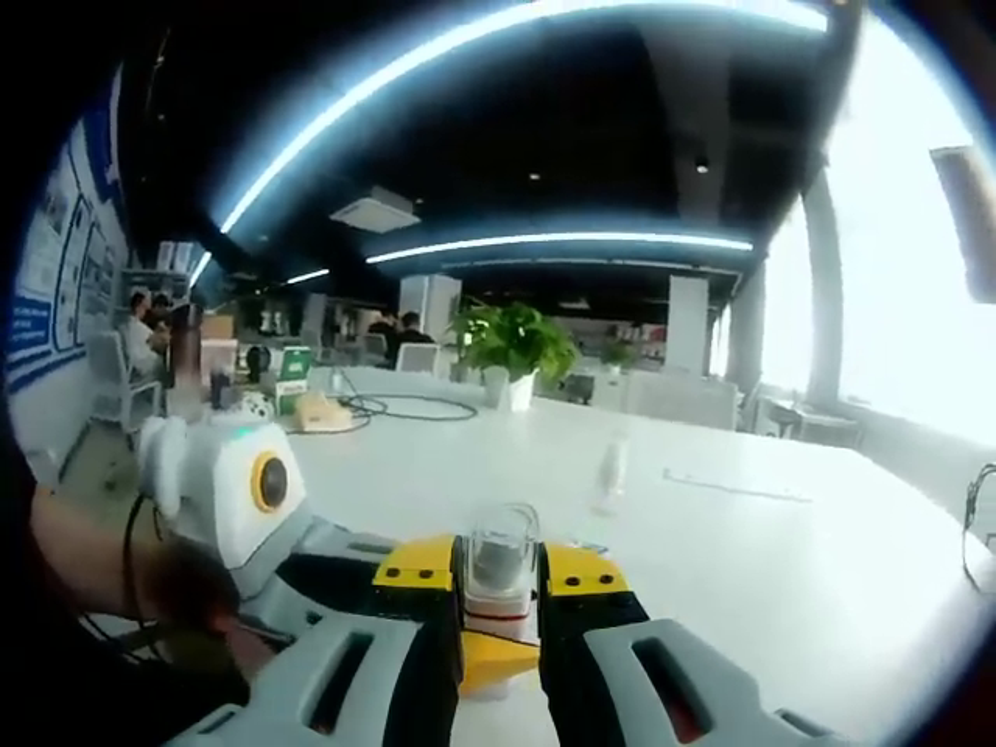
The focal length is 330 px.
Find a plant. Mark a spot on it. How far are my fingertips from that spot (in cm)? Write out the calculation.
Where the fingertips would meet: pixel (539, 520), depth ≈ 12.8 cm
Plant: pixel (514, 338), depth ≈ 86.2 cm
Ahead = object depth - fingertip depth = 86.2 - 12.8 = 73.4 cm
Right of the fingertips ≈ -0.6 cm
Down from the fingertips ≈ -18.0 cm
Total distance = √(ahead² + right² + down²) = √(73.4² + (-0.6)² + (-18.0)²) = 75.6 cm
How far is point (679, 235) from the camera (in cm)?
320.3
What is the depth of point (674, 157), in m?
2.040
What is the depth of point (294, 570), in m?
0.117
